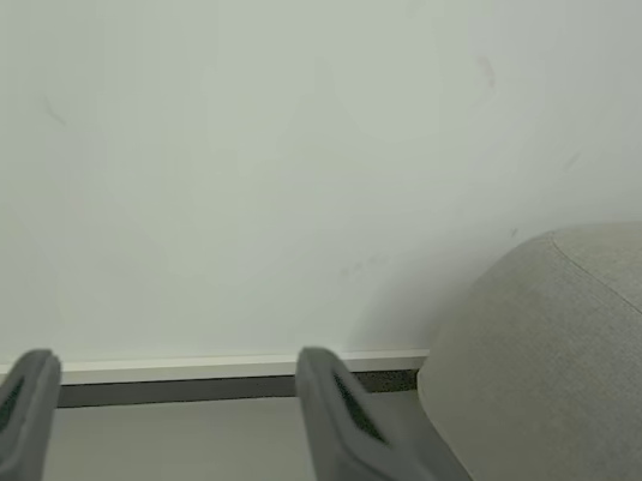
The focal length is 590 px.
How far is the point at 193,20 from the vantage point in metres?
0.515

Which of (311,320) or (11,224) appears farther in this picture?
(311,320)

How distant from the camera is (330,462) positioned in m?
0.087

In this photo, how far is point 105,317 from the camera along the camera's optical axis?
62.4 cm

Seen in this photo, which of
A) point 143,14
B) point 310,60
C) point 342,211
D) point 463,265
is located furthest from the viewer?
point 463,265

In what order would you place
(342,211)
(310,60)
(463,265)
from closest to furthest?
(310,60)
(342,211)
(463,265)

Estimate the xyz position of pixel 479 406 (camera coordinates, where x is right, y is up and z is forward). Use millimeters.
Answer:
(152, -163, 614)

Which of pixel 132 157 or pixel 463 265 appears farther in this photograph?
pixel 463 265

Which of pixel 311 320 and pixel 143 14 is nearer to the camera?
pixel 143 14

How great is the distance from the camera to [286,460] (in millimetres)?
701

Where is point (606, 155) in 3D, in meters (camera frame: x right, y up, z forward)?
(0.322, 0.095, 0.798)

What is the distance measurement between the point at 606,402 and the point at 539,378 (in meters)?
0.061

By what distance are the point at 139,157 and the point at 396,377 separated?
497mm

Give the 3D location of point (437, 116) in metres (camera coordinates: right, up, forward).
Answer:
(0.113, 0.125, 0.673)

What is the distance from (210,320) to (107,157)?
0.241 m

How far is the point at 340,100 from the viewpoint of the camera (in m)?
0.614

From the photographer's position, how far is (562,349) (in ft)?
1.813

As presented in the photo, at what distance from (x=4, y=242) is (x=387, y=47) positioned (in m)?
0.413

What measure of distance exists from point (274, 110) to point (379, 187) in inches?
6.35

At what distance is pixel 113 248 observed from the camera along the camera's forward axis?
0.588 meters

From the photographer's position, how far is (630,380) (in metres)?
0.504

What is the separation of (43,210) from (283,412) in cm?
41.6

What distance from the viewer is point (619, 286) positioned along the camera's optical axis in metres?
0.556
